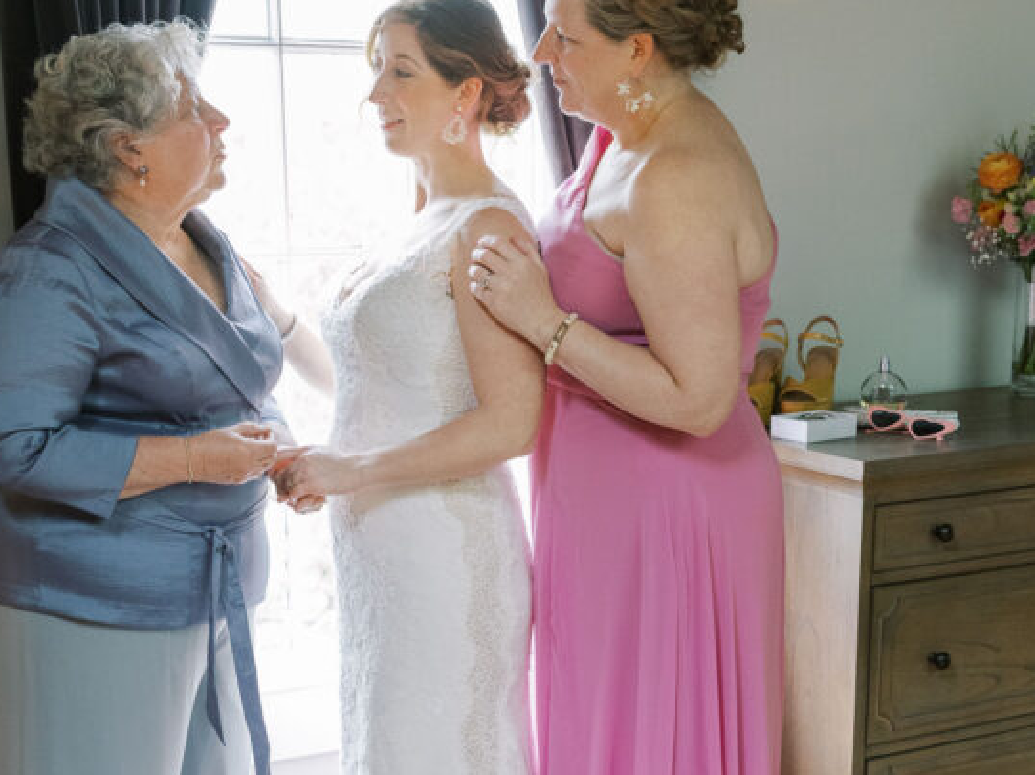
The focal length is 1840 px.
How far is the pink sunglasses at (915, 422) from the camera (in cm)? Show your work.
Opposite edges: (859, 418), (960, 428)
Physical size ≈ 18.3 cm
Size in pixels = sqrt((960 - 859)^2 + (428 - 418)^2) = 101 px
Depth = focal length * physical size / size in pixels = 1840 * 18.3 / 101 = 333.4 cm
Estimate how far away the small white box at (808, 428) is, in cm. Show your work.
Opposite edges: (770, 434), (858, 421)
Physical size ≈ 16.1 cm
Size in pixels = sqrt((858 - 770)^2 + (434 - 421)^2) = 89 px
Depth = focal length * physical size / size in pixels = 1840 * 16.1 / 89 = 332.9 cm
